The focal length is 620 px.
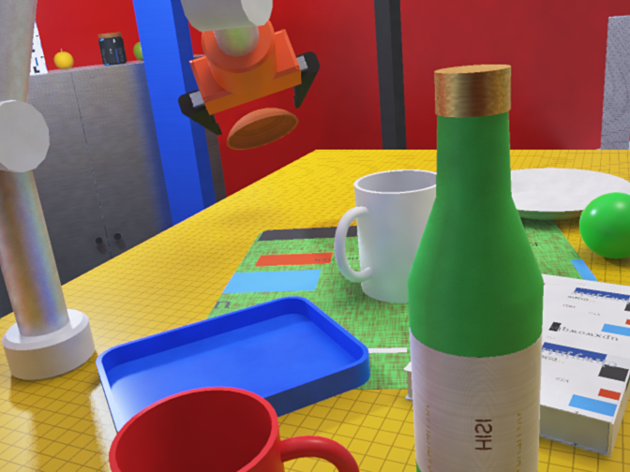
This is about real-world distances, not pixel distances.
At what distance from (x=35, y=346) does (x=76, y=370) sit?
0.134ft

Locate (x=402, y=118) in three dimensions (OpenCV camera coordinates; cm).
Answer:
(36.5, -48.9, 256.5)

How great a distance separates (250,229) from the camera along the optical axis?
821 millimetres

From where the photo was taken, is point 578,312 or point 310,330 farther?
point 310,330

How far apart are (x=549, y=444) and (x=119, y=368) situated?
0.33m

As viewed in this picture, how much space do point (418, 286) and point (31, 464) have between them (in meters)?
0.29

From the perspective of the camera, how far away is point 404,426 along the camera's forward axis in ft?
1.32

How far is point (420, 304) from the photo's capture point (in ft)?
0.89

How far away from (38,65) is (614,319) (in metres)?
1.88

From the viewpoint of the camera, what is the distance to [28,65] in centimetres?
46.9

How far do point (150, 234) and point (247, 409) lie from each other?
6.199ft

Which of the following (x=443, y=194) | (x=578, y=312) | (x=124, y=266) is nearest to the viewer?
(x=443, y=194)

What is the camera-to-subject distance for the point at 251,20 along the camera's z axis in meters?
0.50

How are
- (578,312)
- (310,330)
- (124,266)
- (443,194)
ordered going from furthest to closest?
(124,266)
(310,330)
(578,312)
(443,194)

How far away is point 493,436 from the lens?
0.896ft

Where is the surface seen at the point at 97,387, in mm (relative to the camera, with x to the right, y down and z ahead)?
(-171, 119, 485)

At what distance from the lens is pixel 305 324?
1.786ft

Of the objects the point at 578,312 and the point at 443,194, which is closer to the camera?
the point at 443,194

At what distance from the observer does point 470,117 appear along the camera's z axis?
243 mm

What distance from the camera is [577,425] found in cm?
36.6

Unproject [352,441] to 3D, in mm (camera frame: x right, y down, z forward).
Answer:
(24, 131, 394)

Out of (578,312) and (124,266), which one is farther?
(124,266)

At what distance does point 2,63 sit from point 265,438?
33.4 centimetres
